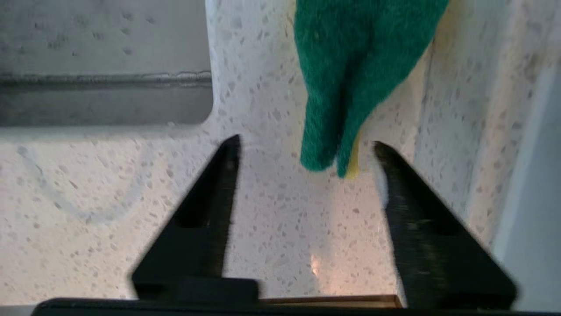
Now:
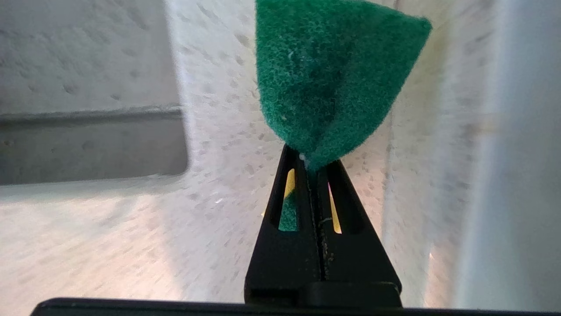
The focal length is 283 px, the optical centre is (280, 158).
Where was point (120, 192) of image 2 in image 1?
[140, 134]
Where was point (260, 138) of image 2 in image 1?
[290, 81]
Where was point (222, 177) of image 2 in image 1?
[248, 123]
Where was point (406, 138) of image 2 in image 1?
[450, 82]
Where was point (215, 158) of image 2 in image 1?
[241, 101]
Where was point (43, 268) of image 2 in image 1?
[59, 212]
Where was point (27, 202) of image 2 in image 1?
[46, 140]
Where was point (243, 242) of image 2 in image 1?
[265, 195]
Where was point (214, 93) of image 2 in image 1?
[244, 28]
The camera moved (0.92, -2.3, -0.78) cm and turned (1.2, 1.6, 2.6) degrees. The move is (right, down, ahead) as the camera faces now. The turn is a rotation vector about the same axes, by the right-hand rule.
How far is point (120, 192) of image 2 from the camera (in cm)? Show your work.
Same point in image 1: (140, 134)
Lens distortion: small
Without the rotation = (140, 134) rotated by (-1.2, -1.6, -2.6) degrees = (129, 146)
Parallax in y = 146 - 192 = -46 px
Pixels from centre = 146 - 158 = -12 px
Depth = (focal length * move down - pixels from centre * move ahead) / parallax = (283 * (-2.3) - (-12) * (-0.78)) / (-46) = (-650.9 - 9.36) / (-46) = -660.26 / (-46) = 14.4 cm
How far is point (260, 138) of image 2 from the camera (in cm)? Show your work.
Same point in image 1: (290, 81)
Lens distortion: small
Without the rotation = (290, 81) rotated by (-1.2, -1.6, -2.6) degrees = (279, 87)
Parallax in y = 87 - 138 = -51 px
Pixels from centre = 87 - 158 = -71 px
Depth = (focal length * move down - pixels from centre * move ahead) / parallax = (283 * (-2.3) - (-71) * (-0.78)) / (-51) = (-650.9 - 55.38) / (-51) = -706.28 / (-51) = 13.8 cm
